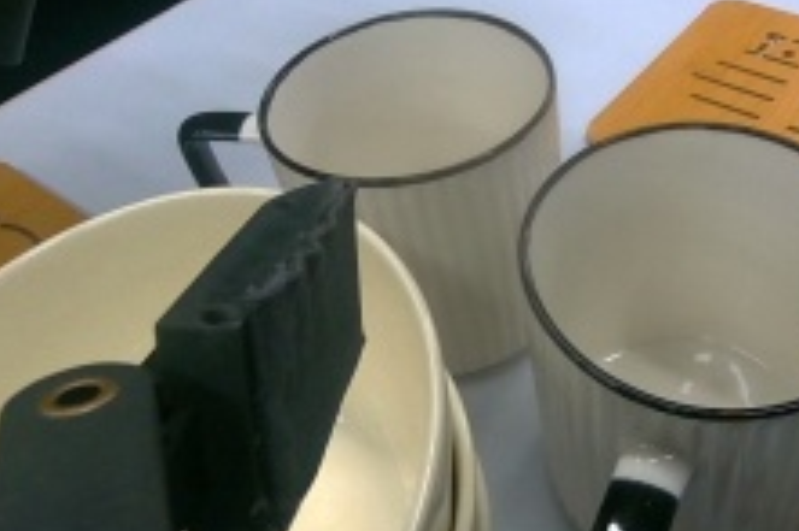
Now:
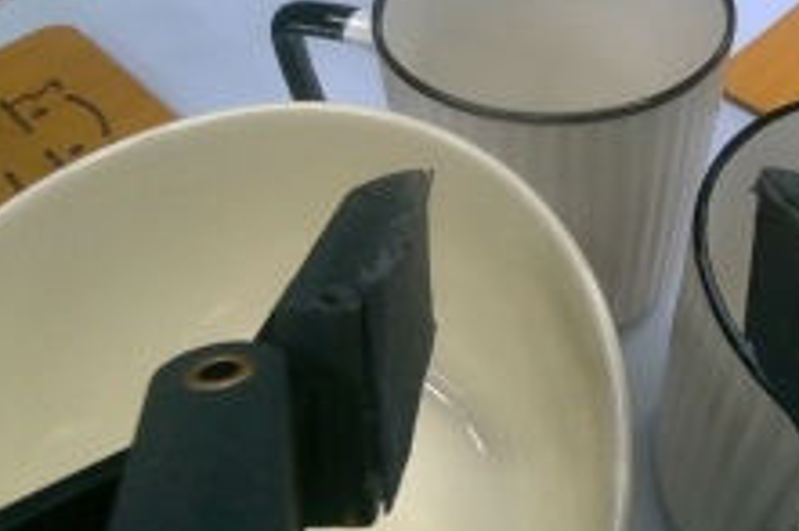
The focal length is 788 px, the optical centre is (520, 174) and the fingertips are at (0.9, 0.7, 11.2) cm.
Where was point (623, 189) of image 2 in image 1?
[479, 234]
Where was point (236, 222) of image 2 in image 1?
[151, 295]
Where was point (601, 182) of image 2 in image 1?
[458, 229]
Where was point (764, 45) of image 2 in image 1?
[626, 100]
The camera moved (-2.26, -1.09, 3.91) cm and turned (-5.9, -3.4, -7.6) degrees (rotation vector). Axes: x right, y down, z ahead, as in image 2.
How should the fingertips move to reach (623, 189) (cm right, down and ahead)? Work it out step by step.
In image 1: (479, 234)
Lens distortion: small
Without the rotation = (479, 234) rotated by (5.9, 3.4, 7.6) degrees = (524, 150)
Parallax in x = 524 - 623 = -99 px
Pixels from centre = 524 - 520 = 4 px
Depth = (focal length × move right - pixels from centre × move ahead) / parallax = (788 × (-2.26) - 4 × 3.91) / (-99) = (-1780.88 - 15.64) / (-99) = -1796.52 / (-99) = 18.1 cm
Right of the camera = (x - centre x) × depth / focal length = (623 - 520) × 18.1 / 788 = 2.4 cm
Down from the camera = (y - centre y) × depth / focal length = (189 - 174) × 18.1 / 788 = 0.3 cm
From the fingertips = (right, down, depth) - fingertips = (2.4, 0.3, 18.1) - (0.9, 0.7, 11.2) = (1.5, -0.4, 6.9) cm
If I closed now, would that point be between the fingertips? no
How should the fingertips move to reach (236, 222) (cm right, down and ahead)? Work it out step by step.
In image 1: (151, 295)
Lens distortion: small
Without the rotation = (151, 295) rotated by (5.9, 3.4, 7.6) degrees = (202, 166)
Parallax in y = 166 - 222 = -56 px
Pixels from centre = 166 - 174 = -8 px
Depth = (focal length × move down - pixels from centre × move ahead) / parallax = (788 × (-1.09) - (-8) × 3.91) / (-56) = (-858.92 - (-31.28)) / (-56) = -827.64 / (-56) = 14.8 cm
Right of the camera = (x - centre x) × depth / focal length = (236 - 520) × 14.8 / 788 = -5.3 cm
Down from the camera = (y - centre y) × depth / focal length = (222 - 174) × 14.8 / 788 = 0.9 cm
From the fingertips = (right, down, depth) - fingertips = (-5.3, 0.9, 14.8) - (0.9, 0.7, 11.2) = (-6.2, 0.2, 3.6) cm
If I closed now, would that point be between the fingertips? no
